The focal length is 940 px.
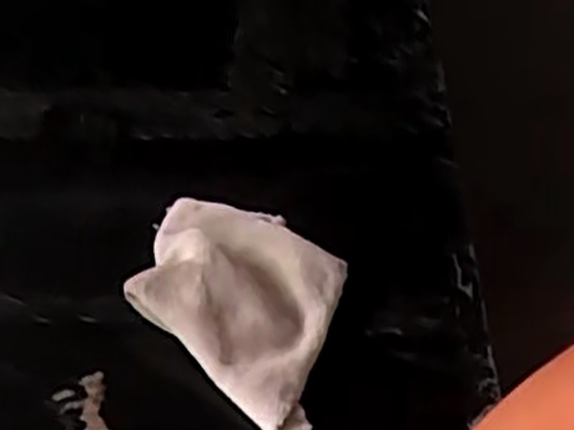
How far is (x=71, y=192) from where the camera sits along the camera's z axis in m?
0.754

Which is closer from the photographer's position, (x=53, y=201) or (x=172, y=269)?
(x=172, y=269)

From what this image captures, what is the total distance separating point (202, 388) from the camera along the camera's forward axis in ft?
1.953

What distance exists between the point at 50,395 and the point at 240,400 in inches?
4.79

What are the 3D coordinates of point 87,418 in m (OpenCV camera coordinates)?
(-0.123, 0.126, 0.586)

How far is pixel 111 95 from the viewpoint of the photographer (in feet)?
2.900

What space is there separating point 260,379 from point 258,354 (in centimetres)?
1.9

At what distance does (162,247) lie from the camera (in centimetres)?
67.5

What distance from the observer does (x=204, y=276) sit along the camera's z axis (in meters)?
0.628

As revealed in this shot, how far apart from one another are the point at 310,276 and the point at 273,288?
0.027m

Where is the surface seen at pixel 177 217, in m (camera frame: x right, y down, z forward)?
(-0.080, 0.002, 0.697)

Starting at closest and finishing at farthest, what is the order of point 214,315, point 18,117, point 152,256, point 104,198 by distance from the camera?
1. point 214,315
2. point 152,256
3. point 104,198
4. point 18,117

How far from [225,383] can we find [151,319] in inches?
2.83

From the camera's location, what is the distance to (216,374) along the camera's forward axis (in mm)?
598

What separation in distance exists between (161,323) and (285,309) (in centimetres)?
8.2

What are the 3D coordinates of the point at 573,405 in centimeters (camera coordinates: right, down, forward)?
(11.7, 7.8, 37.7)

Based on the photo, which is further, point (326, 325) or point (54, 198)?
point (54, 198)

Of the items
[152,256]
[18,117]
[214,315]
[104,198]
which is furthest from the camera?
[18,117]

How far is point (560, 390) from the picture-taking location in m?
0.392

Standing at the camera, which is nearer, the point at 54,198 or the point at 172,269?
the point at 172,269

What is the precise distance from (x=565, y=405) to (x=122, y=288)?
0.342 m

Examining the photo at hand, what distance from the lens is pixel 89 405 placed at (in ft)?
1.946

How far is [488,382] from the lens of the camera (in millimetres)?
598
